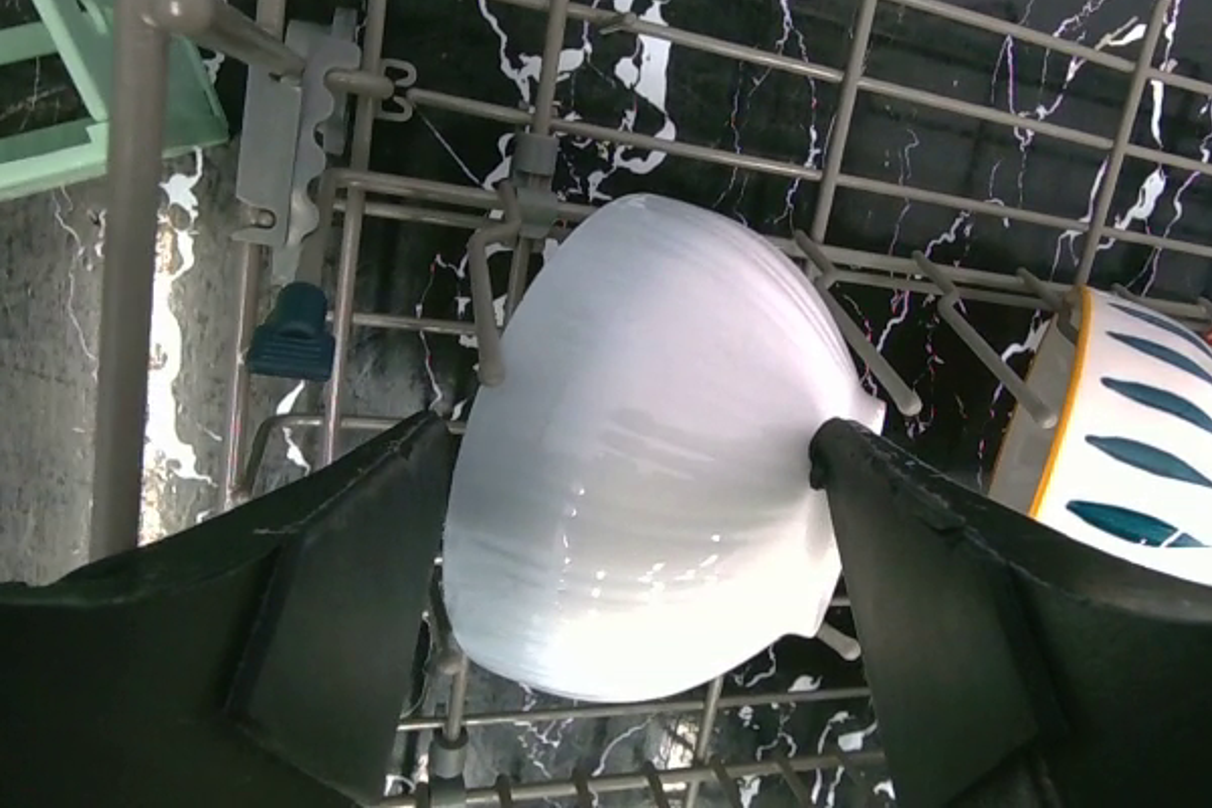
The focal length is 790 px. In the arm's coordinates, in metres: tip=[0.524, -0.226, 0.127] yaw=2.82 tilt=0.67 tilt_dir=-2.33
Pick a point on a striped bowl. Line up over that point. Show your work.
Striped bowl: pixel (1142, 473)
Spot straight below the gripper: (639, 432)
Gap right in the picture ≈ 0.117 m
Gap up in the picture ≈ -0.020 m
Picture right, in the arm's axes = (cos(yaw), sin(yaw)) = (cos(2.82), sin(2.82)) = (-0.949, 0.316)
Picture up, in the arm's axes = (-sin(yaw), cos(yaw)) = (-0.316, -0.949)
Move = gap right × picture right + gap up × picture up = 0.117 × (-0.949, 0.316) + (-0.020) × (-0.316, -0.949) = (-0.105, 0.056) m
New position = tip + move = (0.524, -0.226) + (-0.105, 0.056) = (0.419, -0.170) m
Length of the move = √((-0.105)² + 0.056²) = 0.119 m
Lined up to begin with (within 0.02 m)? 0.119 ≥ 0.02, so no
